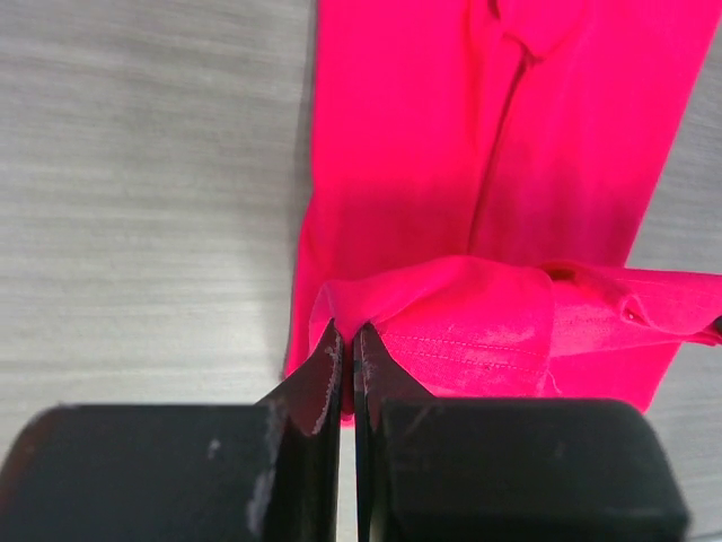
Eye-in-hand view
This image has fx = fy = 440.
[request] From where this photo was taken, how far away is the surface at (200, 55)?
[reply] Maybe 19.4 centimeters.
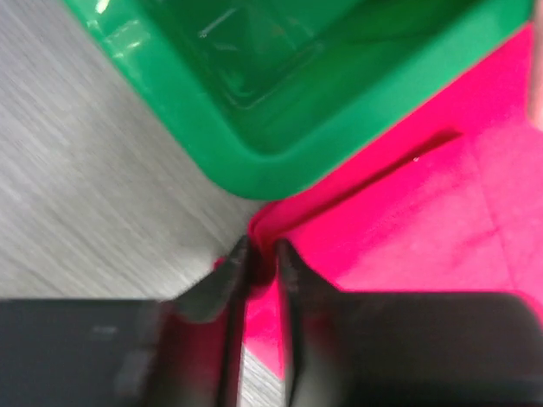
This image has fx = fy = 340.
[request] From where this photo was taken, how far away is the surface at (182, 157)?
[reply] Maybe 13.4 centimeters.
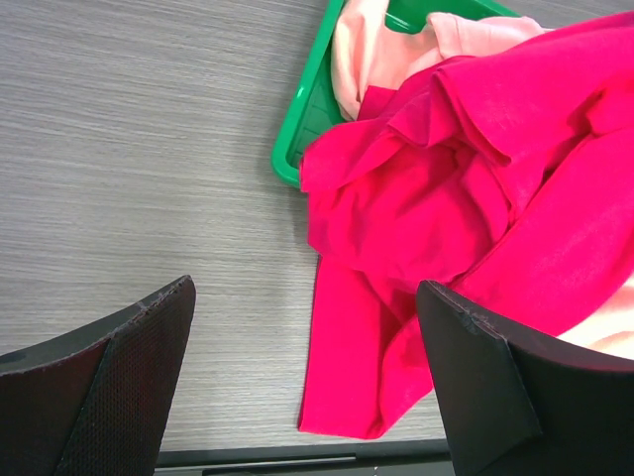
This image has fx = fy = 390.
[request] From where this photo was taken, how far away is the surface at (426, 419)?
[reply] Maybe 37.0 centimeters.
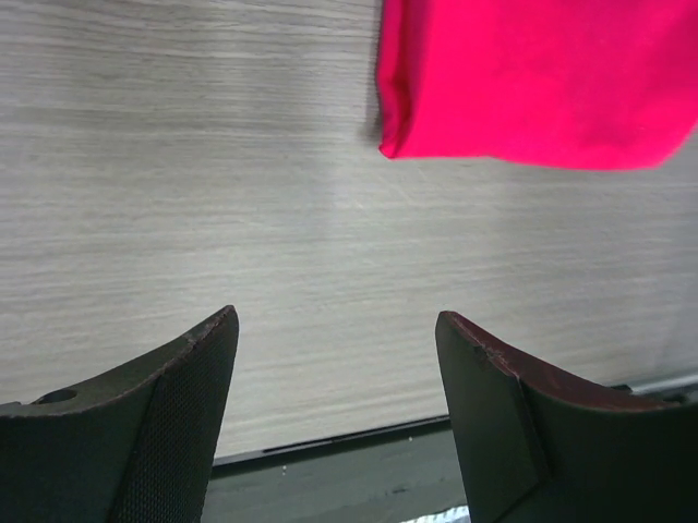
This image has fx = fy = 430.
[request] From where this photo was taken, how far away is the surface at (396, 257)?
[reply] Maybe 28.0 centimeters.
